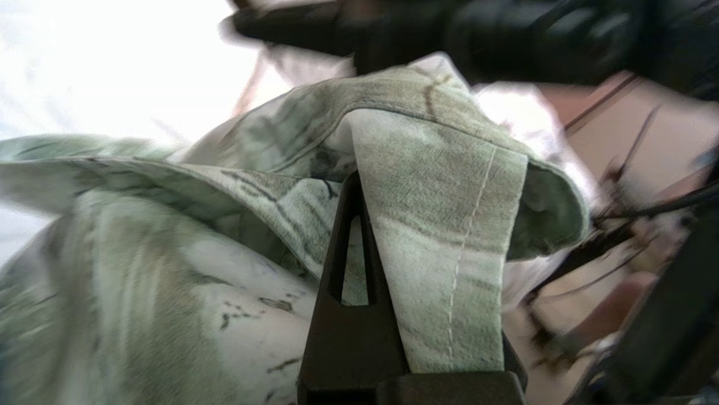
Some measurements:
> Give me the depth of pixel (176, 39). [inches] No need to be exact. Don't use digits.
twenty-six inches
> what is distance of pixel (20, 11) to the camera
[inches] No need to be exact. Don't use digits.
twenty inches
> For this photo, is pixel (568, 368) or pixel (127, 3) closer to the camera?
pixel (127, 3)
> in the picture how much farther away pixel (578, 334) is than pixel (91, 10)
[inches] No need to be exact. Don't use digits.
forty-six inches
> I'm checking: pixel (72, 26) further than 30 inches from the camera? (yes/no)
no
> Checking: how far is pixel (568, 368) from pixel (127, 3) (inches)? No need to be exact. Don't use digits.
seventy-nine inches
